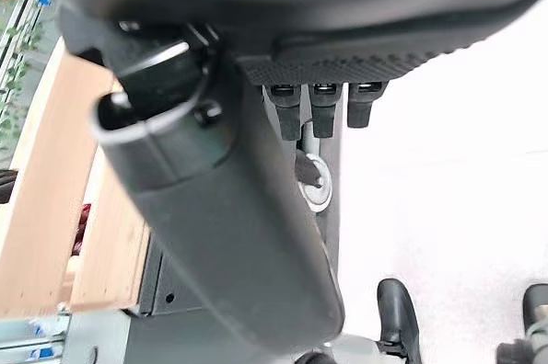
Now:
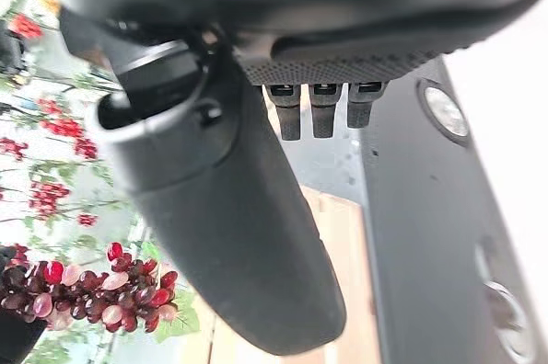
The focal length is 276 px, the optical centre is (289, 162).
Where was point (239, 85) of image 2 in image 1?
on the gripper
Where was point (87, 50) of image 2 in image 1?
on the gripper
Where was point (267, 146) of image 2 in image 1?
on the gripper
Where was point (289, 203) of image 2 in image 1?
on the gripper
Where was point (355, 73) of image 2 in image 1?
on the gripper
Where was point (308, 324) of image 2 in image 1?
on the gripper
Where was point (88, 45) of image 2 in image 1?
on the gripper
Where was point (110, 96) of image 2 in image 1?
on the gripper
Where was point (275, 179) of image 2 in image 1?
on the gripper
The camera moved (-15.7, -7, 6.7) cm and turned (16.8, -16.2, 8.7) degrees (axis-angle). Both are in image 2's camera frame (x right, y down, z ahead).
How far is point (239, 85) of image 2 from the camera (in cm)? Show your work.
Same point in image 1: it moves with the camera, so can't triangulate
Depth by eye ≈ 6.1 cm
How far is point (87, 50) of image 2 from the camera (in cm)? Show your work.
Same point in image 1: it moves with the camera, so can't triangulate
Depth by eye ≈ 5.5 cm
